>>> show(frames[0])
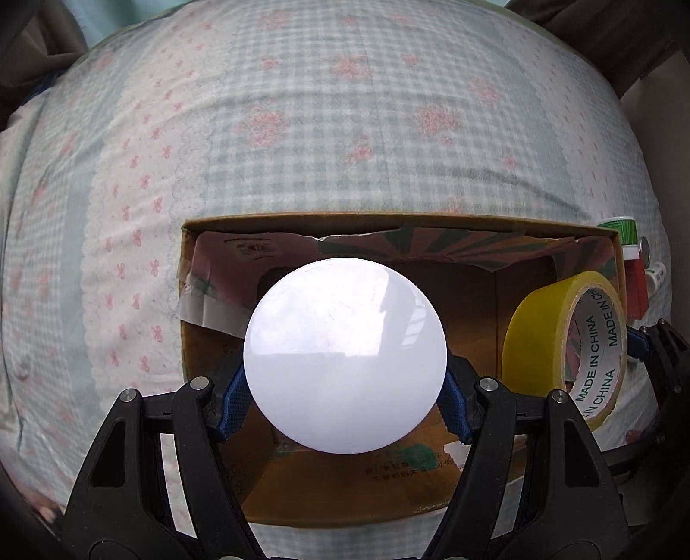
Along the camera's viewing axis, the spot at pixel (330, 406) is 3 in out.
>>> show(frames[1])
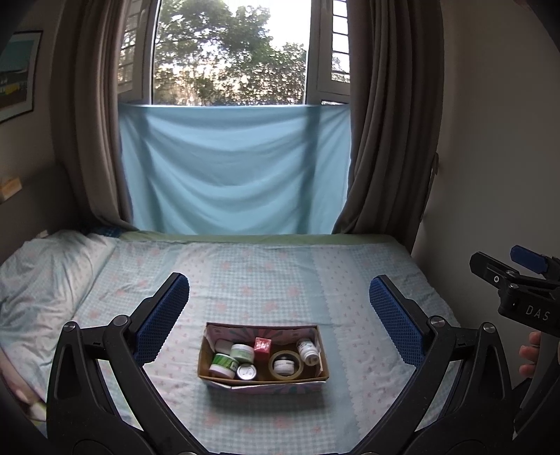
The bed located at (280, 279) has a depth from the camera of 31 in.
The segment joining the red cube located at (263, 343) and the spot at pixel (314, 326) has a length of 6 in.
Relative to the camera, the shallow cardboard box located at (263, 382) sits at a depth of 15 in.
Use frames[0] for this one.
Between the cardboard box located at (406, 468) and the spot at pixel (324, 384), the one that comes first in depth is the spot at pixel (324, 384).
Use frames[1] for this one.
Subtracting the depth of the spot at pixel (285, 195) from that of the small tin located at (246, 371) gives -27 in.
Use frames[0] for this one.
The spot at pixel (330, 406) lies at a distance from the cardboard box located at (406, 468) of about 5 in.
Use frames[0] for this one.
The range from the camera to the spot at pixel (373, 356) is 3 in.
